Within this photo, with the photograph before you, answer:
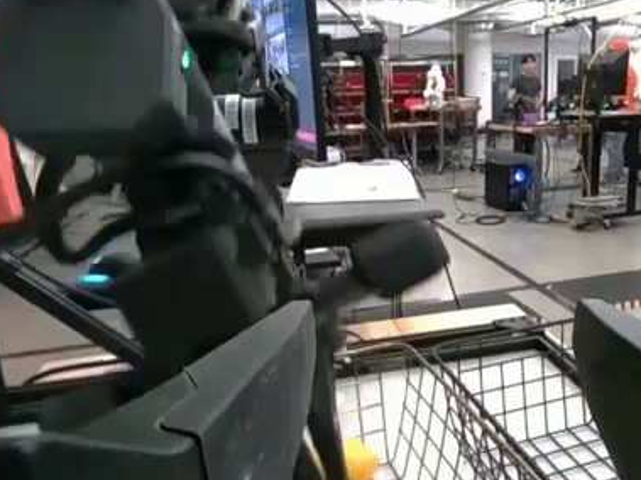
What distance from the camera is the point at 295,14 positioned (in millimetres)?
1037

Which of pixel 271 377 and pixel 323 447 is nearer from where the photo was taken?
pixel 271 377

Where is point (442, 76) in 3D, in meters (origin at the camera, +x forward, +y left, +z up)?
(5.958, -1.363, 1.820)

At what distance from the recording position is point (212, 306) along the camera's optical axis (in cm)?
24.3

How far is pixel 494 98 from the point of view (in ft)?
19.673

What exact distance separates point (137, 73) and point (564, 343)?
0.764 m

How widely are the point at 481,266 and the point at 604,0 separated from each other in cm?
365.6

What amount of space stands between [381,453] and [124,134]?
0.501m

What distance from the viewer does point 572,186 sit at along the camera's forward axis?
5508 mm

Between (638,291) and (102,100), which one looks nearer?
(102,100)

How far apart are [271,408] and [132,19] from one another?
16.5cm

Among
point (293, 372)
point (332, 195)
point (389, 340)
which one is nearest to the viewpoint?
point (293, 372)

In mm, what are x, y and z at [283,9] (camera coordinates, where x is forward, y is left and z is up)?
(1117, 72, 466)

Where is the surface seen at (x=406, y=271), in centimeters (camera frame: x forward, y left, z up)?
(24.8, -4.0, -1.4)

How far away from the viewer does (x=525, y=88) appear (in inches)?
224.33

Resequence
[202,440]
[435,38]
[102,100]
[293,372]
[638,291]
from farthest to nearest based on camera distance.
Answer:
[435,38] > [638,291] > [102,100] > [293,372] > [202,440]

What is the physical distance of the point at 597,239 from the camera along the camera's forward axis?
4.319m

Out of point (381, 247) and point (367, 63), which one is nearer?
point (381, 247)

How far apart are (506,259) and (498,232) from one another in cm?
79.3

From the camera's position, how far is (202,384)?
74 mm

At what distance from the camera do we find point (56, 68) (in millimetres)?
196

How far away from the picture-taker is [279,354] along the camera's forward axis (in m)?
0.085

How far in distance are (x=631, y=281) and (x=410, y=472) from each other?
340.5 cm
